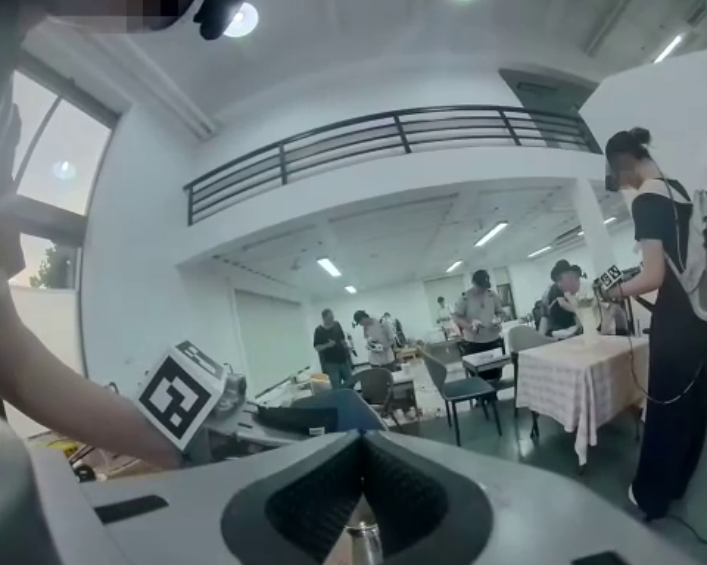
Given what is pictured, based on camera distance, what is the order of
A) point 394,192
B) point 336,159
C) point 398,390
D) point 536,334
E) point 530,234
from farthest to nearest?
point 530,234, point 336,159, point 394,192, point 398,390, point 536,334

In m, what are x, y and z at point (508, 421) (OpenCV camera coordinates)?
(1.460, 1.250, 1.546)

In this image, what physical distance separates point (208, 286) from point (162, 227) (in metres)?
1.20

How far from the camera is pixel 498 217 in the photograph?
4139 mm

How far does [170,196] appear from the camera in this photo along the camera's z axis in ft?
9.51

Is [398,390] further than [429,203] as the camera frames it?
No

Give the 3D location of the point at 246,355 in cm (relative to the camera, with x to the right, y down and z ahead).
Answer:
(-214.3, 139.7, 402.7)

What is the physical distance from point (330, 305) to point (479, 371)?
564.4cm

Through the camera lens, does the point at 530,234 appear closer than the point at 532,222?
No

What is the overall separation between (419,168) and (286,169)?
1771 millimetres

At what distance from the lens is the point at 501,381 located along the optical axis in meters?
2.16

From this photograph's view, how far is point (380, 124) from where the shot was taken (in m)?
2.97

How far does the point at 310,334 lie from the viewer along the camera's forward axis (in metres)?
7.18

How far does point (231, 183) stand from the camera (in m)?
3.12

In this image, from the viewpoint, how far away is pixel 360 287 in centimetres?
774.1

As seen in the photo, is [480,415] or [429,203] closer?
[480,415]

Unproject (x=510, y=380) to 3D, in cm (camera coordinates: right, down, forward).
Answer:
(188.8, 111.6, 214.1)

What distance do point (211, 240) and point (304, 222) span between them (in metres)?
1.33

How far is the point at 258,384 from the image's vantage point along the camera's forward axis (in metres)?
4.14

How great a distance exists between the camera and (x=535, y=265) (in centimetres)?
689.1

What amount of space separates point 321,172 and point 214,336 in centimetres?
301.0

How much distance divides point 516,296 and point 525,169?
20.079ft

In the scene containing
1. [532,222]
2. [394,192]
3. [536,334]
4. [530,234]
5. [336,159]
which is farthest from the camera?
[530,234]
